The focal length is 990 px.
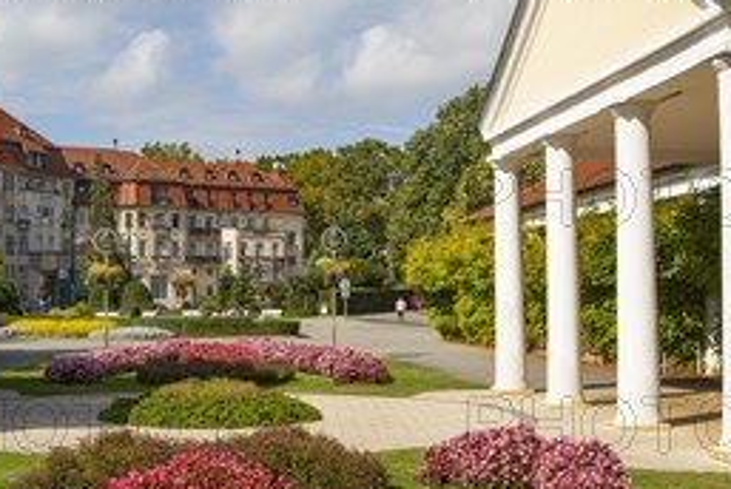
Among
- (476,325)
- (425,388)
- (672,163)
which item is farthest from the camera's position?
(476,325)

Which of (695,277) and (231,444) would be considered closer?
(231,444)

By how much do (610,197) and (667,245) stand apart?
10.0 metres

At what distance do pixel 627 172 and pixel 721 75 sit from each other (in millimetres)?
2566

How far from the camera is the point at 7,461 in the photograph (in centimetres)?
1060

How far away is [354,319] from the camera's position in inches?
2376

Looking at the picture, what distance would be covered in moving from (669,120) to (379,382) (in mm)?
7689

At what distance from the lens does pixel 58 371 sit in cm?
2104

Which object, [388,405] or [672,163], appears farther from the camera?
[672,163]

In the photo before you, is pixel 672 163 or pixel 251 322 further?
pixel 251 322

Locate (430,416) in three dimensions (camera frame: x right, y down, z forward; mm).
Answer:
(984, 2731, 16115)

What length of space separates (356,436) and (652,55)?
6.29 m

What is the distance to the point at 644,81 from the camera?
14285 millimetres

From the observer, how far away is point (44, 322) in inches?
1918

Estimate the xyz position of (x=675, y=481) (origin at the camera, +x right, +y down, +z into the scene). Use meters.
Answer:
(3.04, 2.40, 10.67)

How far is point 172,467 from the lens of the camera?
8091mm

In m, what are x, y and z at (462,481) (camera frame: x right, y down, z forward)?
(0.91, 2.33, 10.02)

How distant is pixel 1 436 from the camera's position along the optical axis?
1272 centimetres

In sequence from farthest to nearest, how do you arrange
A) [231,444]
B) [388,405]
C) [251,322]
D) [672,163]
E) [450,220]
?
[450,220], [251,322], [672,163], [388,405], [231,444]

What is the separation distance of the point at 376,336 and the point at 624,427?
90.0ft

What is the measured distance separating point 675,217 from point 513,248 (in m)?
2.82

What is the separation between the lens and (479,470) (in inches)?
391

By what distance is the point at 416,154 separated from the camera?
270 feet
